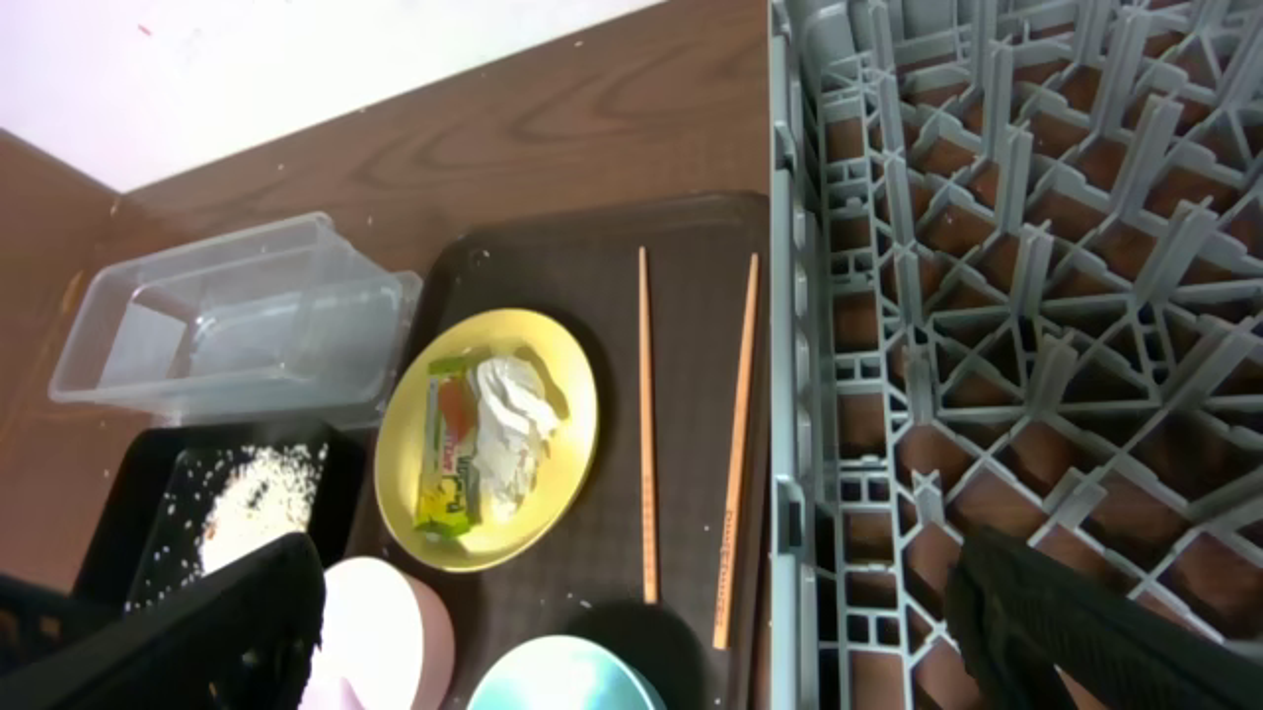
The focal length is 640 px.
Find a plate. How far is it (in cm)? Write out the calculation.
Pixel: (510, 332)
Edge pixels: (444, 568), (530, 311)
Apparent size = sqrt((530 - 444)^2 + (568 - 311)^2) = 271 px
Actual size: about 18.4 cm
Distance from the camera = focal length * actual size / apparent size = 640 * 18.4 / 271 = 43.5 cm
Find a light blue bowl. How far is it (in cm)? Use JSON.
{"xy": [559, 673], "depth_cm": 34.9}
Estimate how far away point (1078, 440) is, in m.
0.296
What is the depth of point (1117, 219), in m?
0.323
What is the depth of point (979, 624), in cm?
8.9
